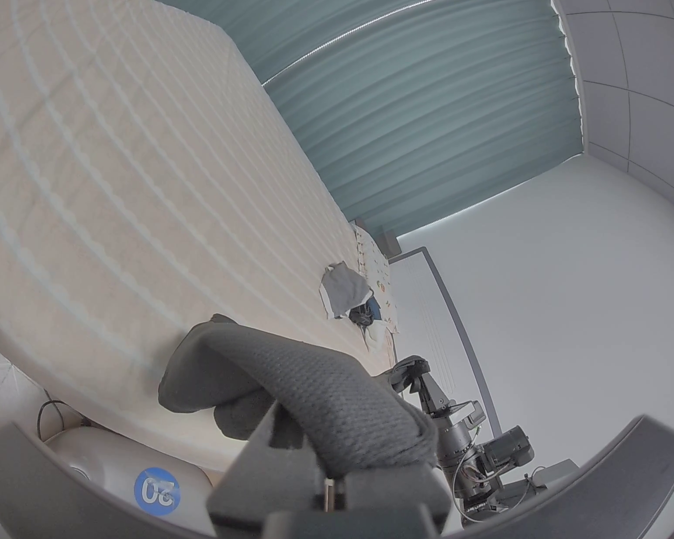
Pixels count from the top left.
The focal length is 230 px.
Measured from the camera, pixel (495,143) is 149.7 cm away.
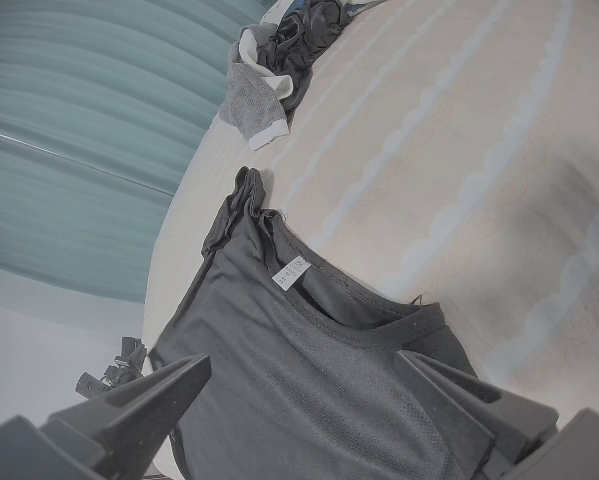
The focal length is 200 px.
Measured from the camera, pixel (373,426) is 9.0 cm away.
